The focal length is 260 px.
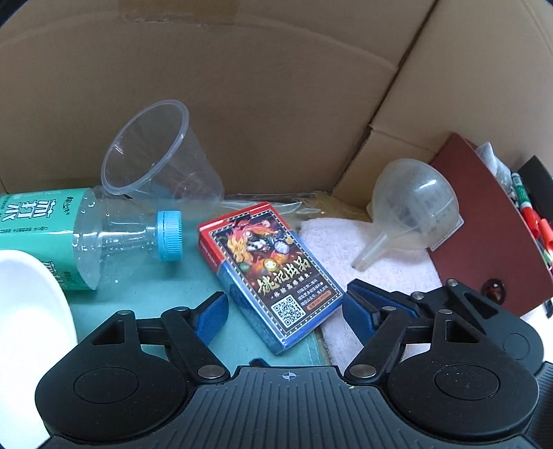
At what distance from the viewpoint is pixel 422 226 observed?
19.7cm

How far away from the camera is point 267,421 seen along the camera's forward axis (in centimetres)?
4.5

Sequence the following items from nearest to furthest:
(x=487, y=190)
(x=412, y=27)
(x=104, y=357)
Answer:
1. (x=104, y=357)
2. (x=412, y=27)
3. (x=487, y=190)

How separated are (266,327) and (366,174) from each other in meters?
0.167

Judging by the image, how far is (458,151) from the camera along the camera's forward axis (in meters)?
0.203

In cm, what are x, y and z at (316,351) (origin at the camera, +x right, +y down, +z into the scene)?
(2.2, 7.7, 15.7)

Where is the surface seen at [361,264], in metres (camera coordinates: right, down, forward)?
(0.064, 0.025, 0.206)

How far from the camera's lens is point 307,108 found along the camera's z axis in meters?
0.166

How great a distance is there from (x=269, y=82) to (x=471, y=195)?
0.656 feet

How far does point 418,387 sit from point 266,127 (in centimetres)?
17.2

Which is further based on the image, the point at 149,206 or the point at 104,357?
the point at 149,206

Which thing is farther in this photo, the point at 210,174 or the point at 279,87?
the point at 210,174

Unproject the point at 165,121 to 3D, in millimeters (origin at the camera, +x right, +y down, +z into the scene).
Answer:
(-73, -70, 141)

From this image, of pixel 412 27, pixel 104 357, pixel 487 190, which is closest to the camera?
pixel 104 357

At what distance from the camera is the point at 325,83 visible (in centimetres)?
15.2

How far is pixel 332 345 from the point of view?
0.524 ft

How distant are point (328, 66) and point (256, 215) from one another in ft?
0.364

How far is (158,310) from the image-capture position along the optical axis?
142 mm

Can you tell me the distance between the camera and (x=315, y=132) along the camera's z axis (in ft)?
0.607

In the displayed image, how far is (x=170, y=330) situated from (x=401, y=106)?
21.0 cm

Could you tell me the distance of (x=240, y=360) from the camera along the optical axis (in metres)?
0.140

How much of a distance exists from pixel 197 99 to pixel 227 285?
0.119 metres

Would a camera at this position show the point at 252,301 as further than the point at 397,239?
No
